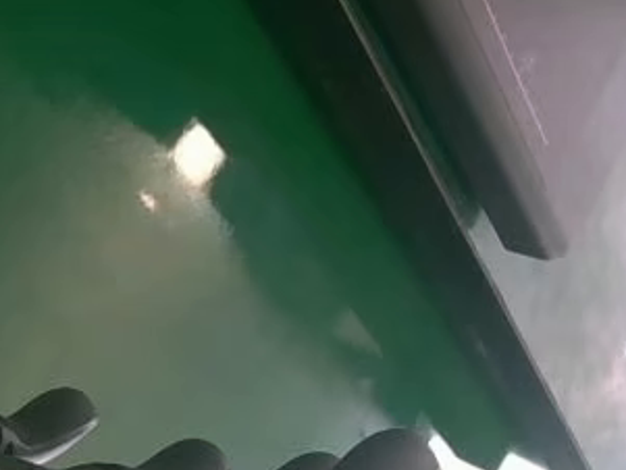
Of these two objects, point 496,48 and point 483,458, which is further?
point 483,458

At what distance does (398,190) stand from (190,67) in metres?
0.10

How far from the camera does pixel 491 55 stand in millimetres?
293

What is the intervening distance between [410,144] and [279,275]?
7.5 cm

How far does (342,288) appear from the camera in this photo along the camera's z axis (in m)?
0.39

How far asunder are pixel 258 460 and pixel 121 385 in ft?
0.27

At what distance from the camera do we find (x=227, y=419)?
14.32 inches

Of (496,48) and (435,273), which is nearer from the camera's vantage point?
(496,48)

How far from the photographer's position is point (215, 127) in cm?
32.5

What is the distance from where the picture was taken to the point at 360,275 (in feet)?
1.30

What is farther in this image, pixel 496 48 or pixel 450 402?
pixel 450 402

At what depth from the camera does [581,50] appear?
1.071 feet

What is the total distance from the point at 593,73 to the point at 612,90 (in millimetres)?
16

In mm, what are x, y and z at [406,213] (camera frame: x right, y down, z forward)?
(36, -9, 378)

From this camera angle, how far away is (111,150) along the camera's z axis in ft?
0.98

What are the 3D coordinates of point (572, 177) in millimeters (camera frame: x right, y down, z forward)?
(90, -20, 342)

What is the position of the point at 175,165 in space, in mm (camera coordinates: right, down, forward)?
(-48, -24, 317)

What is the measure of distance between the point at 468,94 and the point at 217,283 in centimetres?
11.3

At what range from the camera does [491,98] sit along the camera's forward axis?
30.2 cm

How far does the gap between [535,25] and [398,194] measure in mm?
91

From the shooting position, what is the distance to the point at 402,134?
33.0 cm
